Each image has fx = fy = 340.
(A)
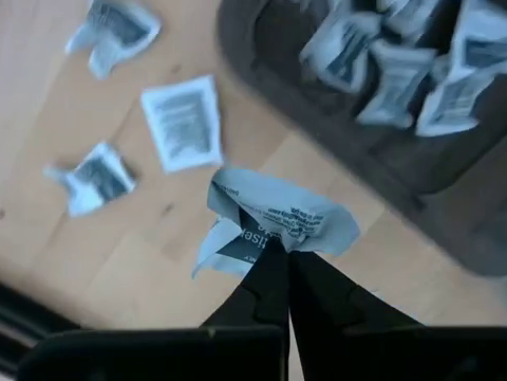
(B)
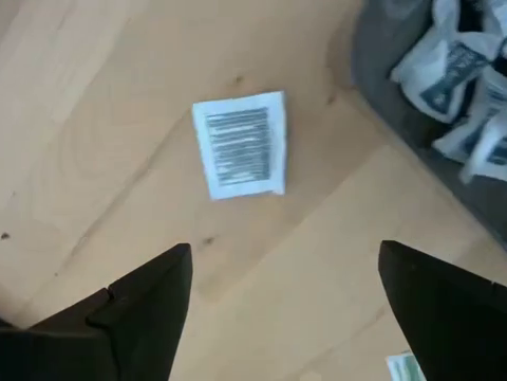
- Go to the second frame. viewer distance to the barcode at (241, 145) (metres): 0.19
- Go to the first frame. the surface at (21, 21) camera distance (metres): 0.20
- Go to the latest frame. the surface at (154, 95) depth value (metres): 0.18
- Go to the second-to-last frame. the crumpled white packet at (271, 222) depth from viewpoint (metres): 0.11
